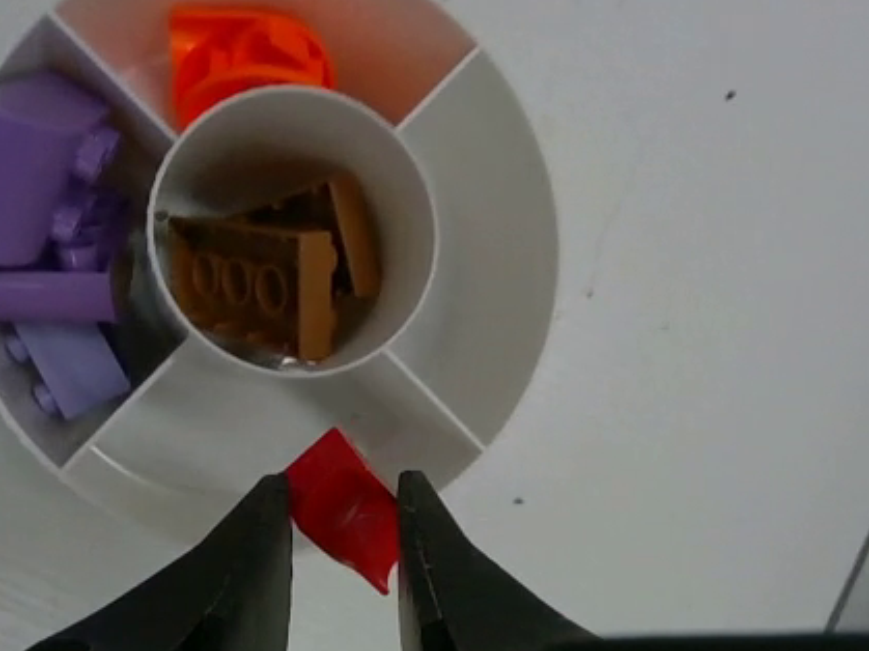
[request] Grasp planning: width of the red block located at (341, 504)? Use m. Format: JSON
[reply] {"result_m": 0.015}
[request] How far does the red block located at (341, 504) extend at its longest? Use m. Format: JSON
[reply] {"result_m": 0.026}
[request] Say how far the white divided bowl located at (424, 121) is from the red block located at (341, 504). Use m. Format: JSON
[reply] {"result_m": 0.116}
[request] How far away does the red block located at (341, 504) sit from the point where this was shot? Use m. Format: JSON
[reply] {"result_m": 0.142}
